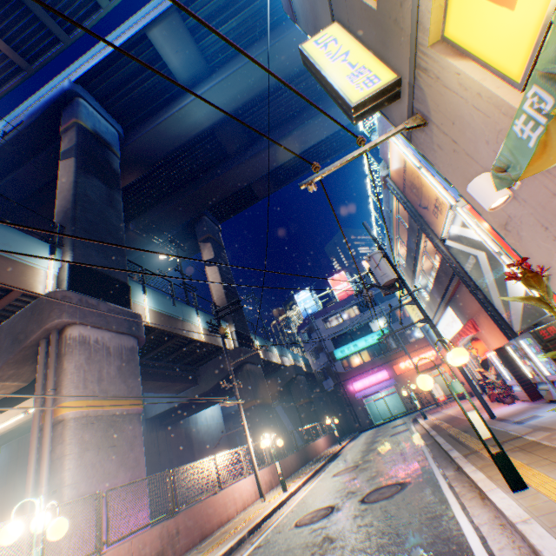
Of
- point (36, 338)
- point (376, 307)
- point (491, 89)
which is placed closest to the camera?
point (491, 89)

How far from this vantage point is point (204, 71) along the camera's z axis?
20219mm

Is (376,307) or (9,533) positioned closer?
(9,533)

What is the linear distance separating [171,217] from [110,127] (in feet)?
31.8

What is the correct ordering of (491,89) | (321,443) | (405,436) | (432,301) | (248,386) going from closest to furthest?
1. (491,89)
2. (405,436)
3. (432,301)
4. (248,386)
5. (321,443)

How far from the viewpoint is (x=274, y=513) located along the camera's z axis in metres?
9.81

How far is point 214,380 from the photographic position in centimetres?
2198

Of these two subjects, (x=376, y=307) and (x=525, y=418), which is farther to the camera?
(x=376, y=307)

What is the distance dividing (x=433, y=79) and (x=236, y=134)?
78.8 ft

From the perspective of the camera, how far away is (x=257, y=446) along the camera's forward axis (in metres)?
19.6

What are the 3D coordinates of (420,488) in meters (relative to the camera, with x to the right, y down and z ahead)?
(3.43, 5.09, 6.71)

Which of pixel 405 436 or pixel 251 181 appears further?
pixel 251 181

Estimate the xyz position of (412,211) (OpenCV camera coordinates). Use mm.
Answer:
(6571, -3253, 13609)

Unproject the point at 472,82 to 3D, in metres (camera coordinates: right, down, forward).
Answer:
(2.29, -2.30, 3.28)

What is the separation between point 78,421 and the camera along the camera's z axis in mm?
8938

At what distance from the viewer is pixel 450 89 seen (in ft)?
12.0

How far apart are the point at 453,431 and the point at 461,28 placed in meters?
12.3

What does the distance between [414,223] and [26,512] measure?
18609 millimetres

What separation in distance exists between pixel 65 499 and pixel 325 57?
42.0 ft

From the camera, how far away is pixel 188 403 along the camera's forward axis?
916 inches

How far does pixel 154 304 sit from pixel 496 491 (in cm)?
1610

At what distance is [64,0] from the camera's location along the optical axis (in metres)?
14.9

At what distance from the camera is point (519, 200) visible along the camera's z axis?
3.47 metres
